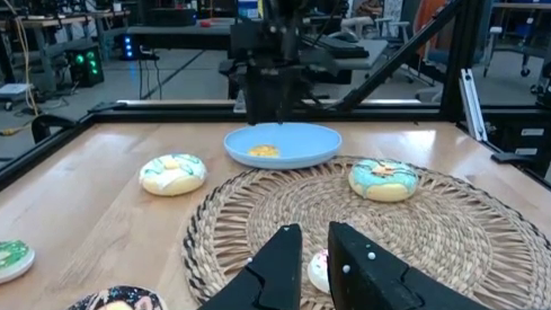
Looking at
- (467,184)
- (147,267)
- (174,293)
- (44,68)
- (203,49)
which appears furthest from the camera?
(44,68)

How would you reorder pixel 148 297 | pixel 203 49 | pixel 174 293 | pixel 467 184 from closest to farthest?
pixel 148 297 → pixel 174 293 → pixel 467 184 → pixel 203 49

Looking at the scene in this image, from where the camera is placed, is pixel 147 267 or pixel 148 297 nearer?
pixel 148 297

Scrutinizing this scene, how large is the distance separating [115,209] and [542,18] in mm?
5155

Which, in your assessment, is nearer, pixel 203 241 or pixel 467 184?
pixel 203 241

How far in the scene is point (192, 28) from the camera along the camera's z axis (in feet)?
3.877

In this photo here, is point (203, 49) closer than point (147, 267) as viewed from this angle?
No

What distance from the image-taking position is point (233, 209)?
0.426 meters

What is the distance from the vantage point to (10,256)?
32.8cm

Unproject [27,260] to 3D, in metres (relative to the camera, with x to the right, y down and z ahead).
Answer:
(-0.229, 0.098, 0.330)

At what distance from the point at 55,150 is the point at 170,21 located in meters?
0.721

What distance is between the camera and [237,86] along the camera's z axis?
0.554 metres

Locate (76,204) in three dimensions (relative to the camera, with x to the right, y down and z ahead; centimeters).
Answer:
(-24.6, 6.1, 44.6)

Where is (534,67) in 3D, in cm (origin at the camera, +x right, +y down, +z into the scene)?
(319.3, -108.1, 448.6)

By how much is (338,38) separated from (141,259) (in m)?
1.078

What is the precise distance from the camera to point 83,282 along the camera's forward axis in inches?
12.52

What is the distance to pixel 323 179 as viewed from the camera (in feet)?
1.617

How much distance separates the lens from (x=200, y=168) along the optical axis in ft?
1.592

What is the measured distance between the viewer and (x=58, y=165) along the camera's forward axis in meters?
0.556

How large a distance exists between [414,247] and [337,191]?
135 mm

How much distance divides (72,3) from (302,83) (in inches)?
190.33

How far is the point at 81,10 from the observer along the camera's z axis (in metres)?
4.580

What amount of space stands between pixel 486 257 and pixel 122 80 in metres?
5.161
